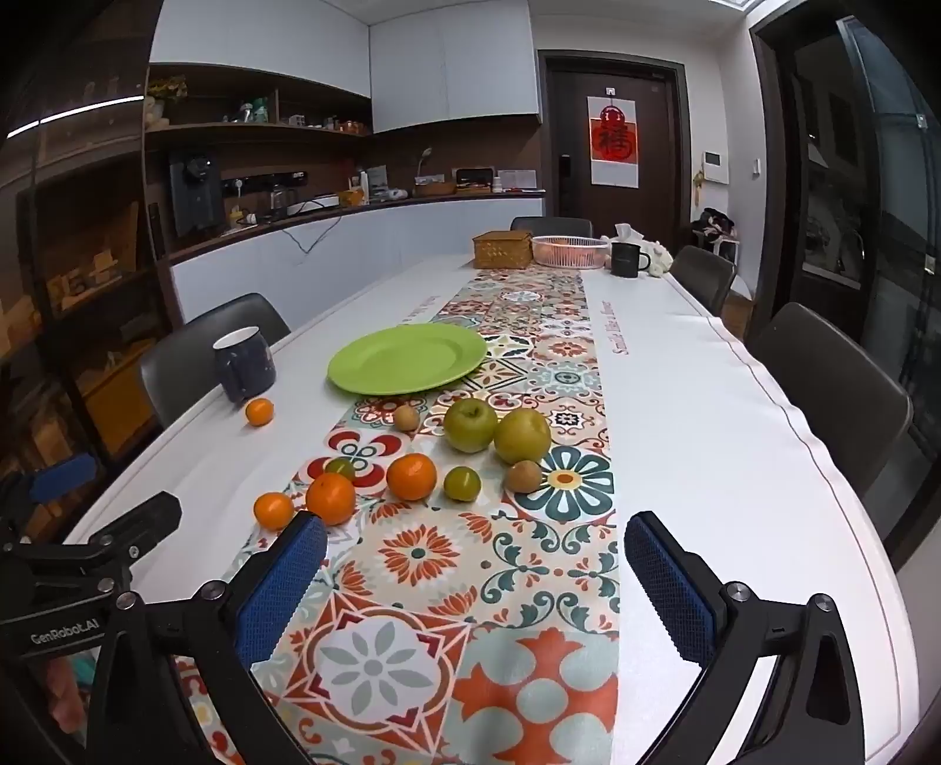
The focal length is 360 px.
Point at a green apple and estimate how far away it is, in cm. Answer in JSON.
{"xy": [469, 418], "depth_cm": 31.1}
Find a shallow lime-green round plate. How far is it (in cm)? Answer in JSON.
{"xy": [406, 357], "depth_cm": 50.9}
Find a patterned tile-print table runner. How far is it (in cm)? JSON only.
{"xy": [452, 631], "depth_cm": 19.0}
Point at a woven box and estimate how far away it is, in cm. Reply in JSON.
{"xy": [494, 248], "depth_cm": 100.3}
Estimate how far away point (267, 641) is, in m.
0.063
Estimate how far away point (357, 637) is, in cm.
18.4
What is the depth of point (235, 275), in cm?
96.6
